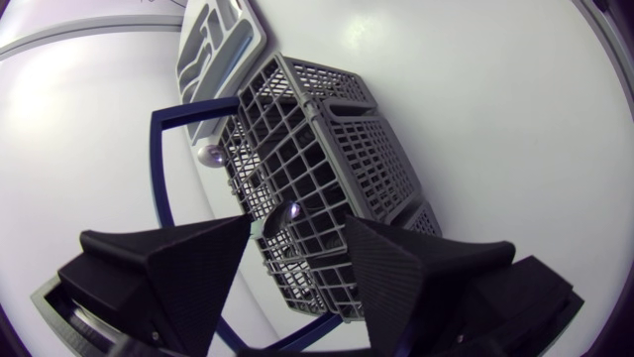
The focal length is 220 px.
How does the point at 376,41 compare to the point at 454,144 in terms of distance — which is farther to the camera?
the point at 376,41

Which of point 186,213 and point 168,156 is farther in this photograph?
point 168,156

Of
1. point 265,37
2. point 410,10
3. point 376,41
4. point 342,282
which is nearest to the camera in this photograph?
point 342,282

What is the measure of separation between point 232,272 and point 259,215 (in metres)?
0.14

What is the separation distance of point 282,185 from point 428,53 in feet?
0.62

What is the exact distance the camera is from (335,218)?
0.15 metres

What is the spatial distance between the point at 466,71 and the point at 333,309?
0.24 m

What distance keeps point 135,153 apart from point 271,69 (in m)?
0.69

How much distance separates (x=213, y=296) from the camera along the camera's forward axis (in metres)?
0.06

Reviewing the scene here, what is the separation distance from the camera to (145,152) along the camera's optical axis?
24.28 inches

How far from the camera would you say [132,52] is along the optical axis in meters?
0.74

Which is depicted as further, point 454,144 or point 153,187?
point 454,144

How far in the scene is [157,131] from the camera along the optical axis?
0.453 ft

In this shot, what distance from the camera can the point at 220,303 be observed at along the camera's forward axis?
0.228 ft

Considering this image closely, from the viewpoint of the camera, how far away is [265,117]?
176 mm

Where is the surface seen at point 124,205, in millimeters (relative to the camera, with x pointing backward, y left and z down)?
(-492, 543, 130)

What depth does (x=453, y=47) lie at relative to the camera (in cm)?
16.1

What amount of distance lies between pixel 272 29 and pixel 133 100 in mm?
714

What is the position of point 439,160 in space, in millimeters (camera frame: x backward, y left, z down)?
(-196, -131, -2)

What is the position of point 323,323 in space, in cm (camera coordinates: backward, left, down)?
(-14.9, -1.3, 13.2)

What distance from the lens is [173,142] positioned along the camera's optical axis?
703mm

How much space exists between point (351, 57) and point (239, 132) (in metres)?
0.15

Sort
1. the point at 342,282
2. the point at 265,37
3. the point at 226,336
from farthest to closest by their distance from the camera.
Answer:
the point at 265,37 → the point at 342,282 → the point at 226,336
